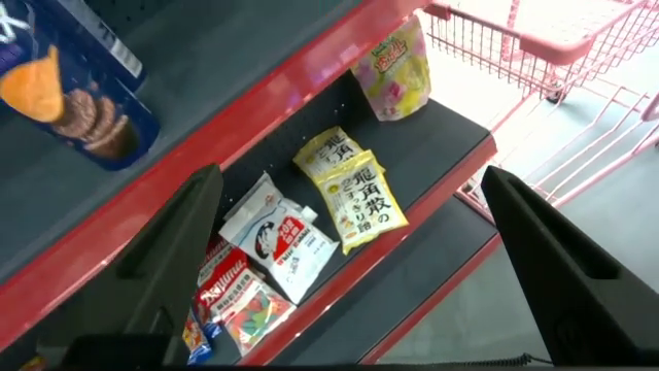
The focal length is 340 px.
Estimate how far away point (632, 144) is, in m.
1.02
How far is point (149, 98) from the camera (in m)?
0.35
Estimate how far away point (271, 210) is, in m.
0.69
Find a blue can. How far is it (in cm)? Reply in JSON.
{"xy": [60, 89], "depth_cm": 23.6}
